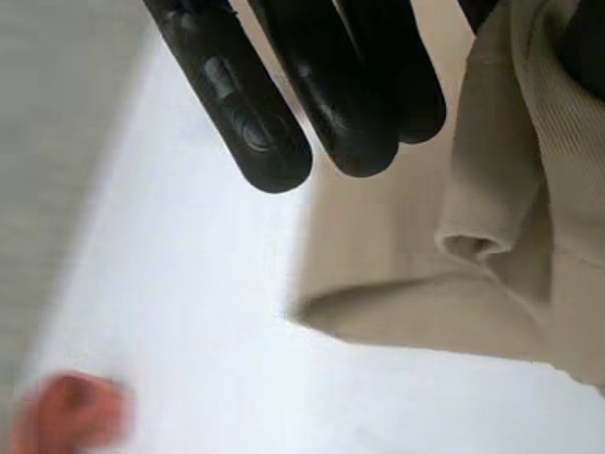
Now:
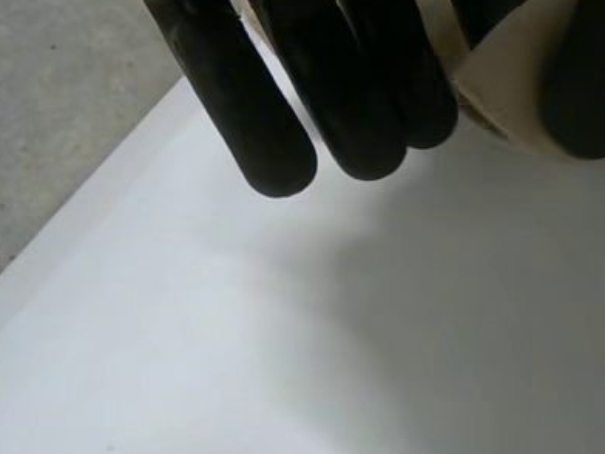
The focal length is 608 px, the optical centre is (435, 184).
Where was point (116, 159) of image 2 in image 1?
[146, 95]
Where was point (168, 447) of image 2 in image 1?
[240, 274]
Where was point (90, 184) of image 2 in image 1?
[135, 117]
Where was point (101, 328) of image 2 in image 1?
[187, 223]
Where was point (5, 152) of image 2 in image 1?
[68, 108]
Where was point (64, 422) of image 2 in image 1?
[189, 273]
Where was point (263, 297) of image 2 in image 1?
[261, 200]
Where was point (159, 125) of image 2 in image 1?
[167, 66]
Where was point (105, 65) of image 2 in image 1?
[108, 21]
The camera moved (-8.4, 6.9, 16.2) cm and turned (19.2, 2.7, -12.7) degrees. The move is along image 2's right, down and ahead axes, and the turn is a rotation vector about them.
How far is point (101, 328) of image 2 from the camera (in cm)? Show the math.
Same point in image 1: (187, 223)
Lens distortion: small
Without the rotation = (187, 223) rotated by (-19.2, -2.7, 12.7) degrees = (108, 375)
Shift in y = 375 - 328 = 47 px
Pixels from centre = 375 - 184 = 191 px
Depth = (focal length * move down - pixels from centre * move ahead) / shift = (608 * 6.9 - 191 * 16.2) / 47 = (4195.2 - 3094.2) / 47 = 1101 / 47 = 23.4 cm
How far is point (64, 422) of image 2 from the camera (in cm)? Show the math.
Same point in image 1: (189, 273)
Lens distortion: small
Without the rotation = (189, 273) rotated by (-19.2, -2.7, 12.7) degrees = (89, 433)
Shift in x = 89 - 64 = 25 px
Pixels from centre = 89 - 435 = -346 px
Depth = (focal length * move right - pixels from centre * move ahead) / shift = (608 * (-8.4) - (-346) * 16.2) / 25 = (-5107.2 - (-5605.2)) / 25 = 498 / 25 = 19.9 cm
